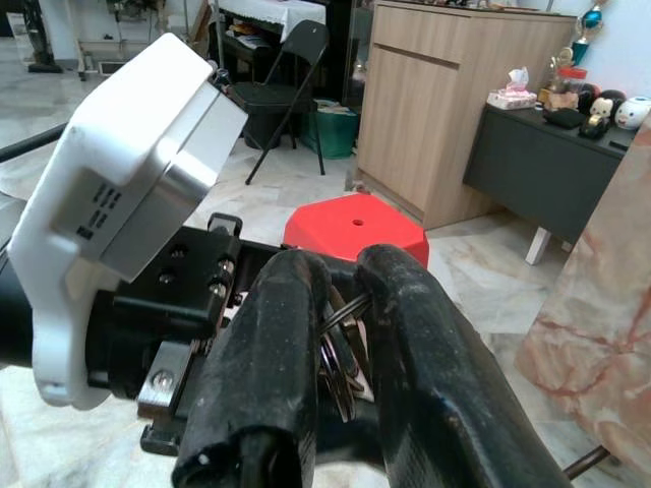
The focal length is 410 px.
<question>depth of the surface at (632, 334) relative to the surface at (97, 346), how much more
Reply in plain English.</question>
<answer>About 0.567m further away.</answer>
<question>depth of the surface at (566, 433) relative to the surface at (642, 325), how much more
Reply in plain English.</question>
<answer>About 0.283m further away.</answer>
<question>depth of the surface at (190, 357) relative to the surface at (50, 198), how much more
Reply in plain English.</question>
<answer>About 0.034m further away.</answer>
